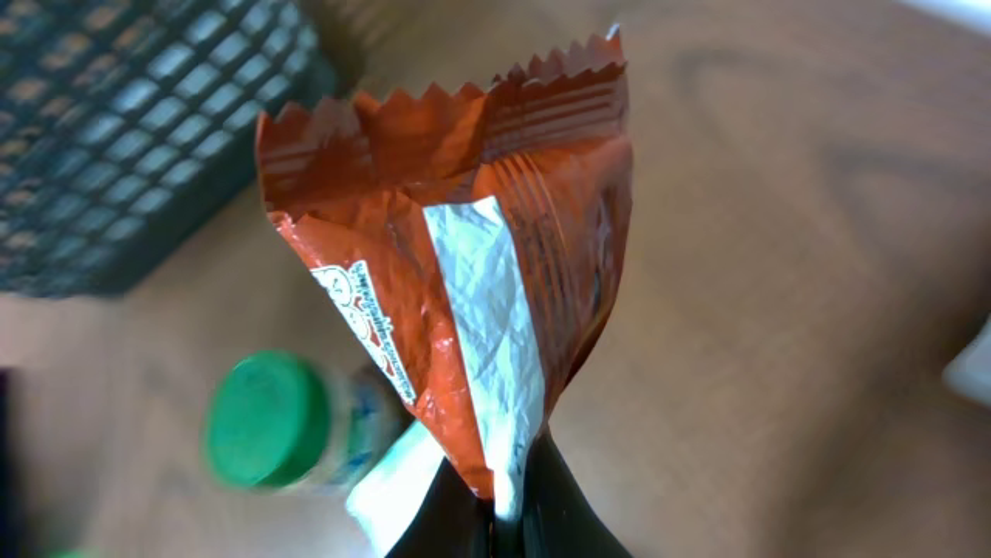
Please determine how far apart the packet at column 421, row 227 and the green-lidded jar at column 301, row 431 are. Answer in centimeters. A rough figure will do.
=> 19 centimetres
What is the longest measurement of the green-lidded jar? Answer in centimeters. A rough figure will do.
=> 10 centimetres
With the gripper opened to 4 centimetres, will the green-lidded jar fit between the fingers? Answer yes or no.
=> no
